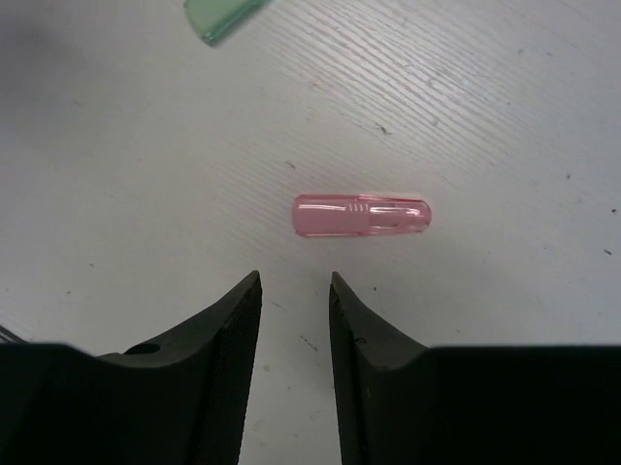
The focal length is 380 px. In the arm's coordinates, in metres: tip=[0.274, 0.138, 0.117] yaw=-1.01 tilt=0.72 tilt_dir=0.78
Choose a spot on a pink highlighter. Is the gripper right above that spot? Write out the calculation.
Pink highlighter: pixel (320, 215)
Spot straight below the gripper: (329, 236)
Error right in the picture ≈ -0.005 m
Error up in the picture ≈ 0.014 m
Picture right, in the arm's axes = (cos(yaw), sin(yaw)) = (cos(-1.01), sin(-1.01)) = (0.532, -0.847)
Picture up, in the arm's axes = (-sin(yaw), cos(yaw)) = (0.847, 0.532)
Move = error right × picture right + error up × picture up = -0.005 × (0.532, -0.847) + 0.014 × (0.847, 0.532) = (0.009, 0.012) m
New position = tip + move = (0.274, 0.138) + (0.009, 0.012) = (0.283, 0.150) m
Distance to move = √(0.009² + 0.012²) = 0.015 m
Lined up (within 0.02 m)? 0.015 < 0.02, so yes
